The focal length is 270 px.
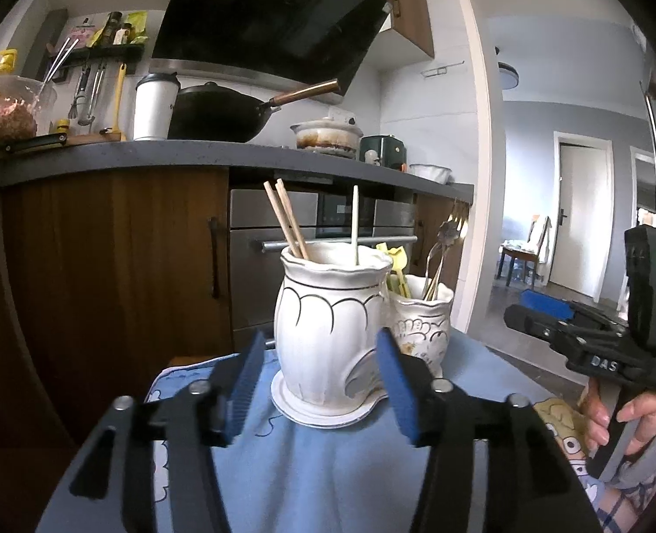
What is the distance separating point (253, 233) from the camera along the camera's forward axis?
51.6 centimetres

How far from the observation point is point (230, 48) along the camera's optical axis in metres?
0.72

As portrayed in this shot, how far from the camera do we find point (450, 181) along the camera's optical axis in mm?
1135

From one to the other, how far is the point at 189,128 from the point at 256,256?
39.0 centimetres

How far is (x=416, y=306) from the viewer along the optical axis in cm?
21.5

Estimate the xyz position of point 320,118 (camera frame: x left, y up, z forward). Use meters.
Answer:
(0.030, 0.720, 1.169)

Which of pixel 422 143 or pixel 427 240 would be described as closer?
pixel 427 240

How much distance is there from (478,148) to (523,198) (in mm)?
2569

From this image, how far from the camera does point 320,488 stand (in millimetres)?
145

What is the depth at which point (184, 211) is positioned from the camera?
41.7 centimetres

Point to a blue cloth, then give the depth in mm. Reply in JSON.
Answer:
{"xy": [321, 464], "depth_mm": 168}

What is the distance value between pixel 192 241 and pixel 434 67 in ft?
4.69

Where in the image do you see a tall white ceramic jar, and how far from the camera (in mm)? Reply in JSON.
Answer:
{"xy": [328, 329], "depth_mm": 175}

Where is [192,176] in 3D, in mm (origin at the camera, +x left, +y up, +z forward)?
(237, 160, 411)

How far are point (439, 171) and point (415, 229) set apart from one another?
37.5cm

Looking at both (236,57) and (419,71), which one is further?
(419,71)

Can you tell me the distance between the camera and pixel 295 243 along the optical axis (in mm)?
211

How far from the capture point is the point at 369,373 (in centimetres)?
19.5

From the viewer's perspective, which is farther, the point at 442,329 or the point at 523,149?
the point at 523,149
